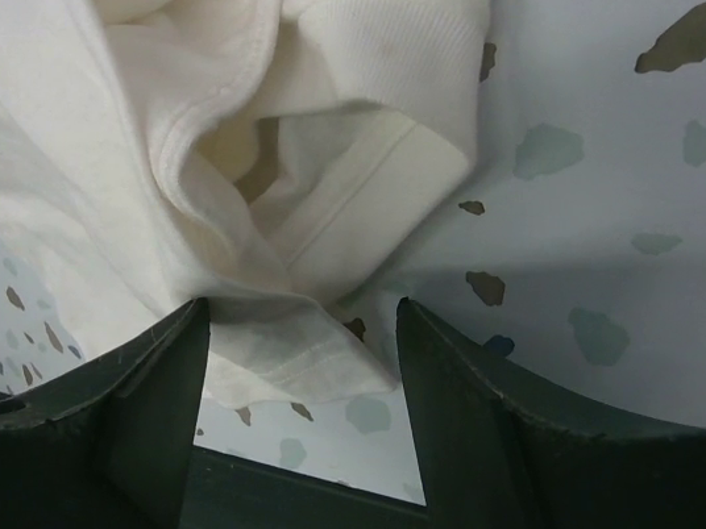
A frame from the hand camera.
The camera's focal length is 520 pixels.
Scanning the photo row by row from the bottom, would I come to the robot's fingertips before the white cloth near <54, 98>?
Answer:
yes
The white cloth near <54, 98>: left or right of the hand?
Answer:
left
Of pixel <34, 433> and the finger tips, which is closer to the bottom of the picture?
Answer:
pixel <34, 433>
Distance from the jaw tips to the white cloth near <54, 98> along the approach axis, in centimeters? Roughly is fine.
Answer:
4
